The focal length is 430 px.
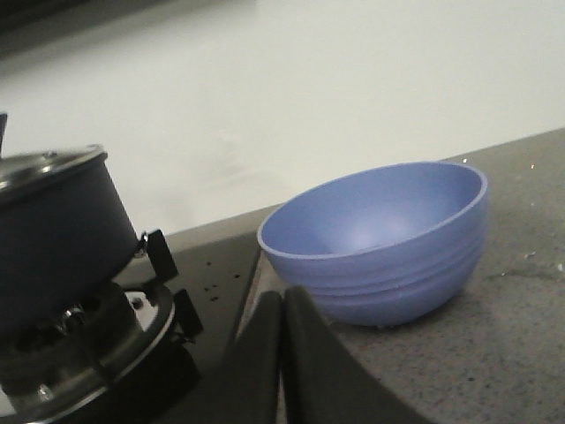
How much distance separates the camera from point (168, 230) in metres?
0.638

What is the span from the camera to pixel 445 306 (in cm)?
27.2

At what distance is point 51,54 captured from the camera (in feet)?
1.866

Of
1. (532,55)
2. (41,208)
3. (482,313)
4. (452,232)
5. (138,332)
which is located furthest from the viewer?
(532,55)

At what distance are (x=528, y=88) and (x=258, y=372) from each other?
0.594 m

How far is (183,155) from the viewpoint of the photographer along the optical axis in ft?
1.965

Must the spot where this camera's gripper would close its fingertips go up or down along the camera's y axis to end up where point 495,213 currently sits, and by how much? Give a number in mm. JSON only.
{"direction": "up", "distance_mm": 23}

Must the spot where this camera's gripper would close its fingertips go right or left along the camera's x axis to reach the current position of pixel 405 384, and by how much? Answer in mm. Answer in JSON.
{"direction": "right", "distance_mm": 61}

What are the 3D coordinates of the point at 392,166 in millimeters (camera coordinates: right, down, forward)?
(84, -29, 340)

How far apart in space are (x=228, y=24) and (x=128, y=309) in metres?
0.366

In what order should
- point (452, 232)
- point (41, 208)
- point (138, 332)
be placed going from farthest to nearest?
point (138, 332), point (41, 208), point (452, 232)

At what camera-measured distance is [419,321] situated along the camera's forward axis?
0.880 feet

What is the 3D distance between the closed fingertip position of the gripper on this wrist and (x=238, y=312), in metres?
0.235

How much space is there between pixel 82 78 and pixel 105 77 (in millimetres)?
31

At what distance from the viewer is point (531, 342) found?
22.5 centimetres

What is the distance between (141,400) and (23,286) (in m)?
0.104

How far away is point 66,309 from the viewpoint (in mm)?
296

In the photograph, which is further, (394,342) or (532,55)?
(532,55)

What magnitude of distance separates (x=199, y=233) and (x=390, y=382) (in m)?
0.400

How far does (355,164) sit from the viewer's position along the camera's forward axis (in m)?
0.592

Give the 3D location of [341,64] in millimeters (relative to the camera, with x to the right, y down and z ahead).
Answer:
(70, -177, 552)

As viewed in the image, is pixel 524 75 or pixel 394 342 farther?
pixel 524 75

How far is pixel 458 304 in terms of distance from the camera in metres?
0.271

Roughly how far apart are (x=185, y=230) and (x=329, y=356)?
1.846ft

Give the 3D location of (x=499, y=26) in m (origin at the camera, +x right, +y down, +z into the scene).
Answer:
(0.259, -0.215, 0.530)

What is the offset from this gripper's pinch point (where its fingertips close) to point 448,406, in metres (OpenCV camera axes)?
(0.076, 0.064, 0.088)

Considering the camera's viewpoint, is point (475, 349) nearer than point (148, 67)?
Yes
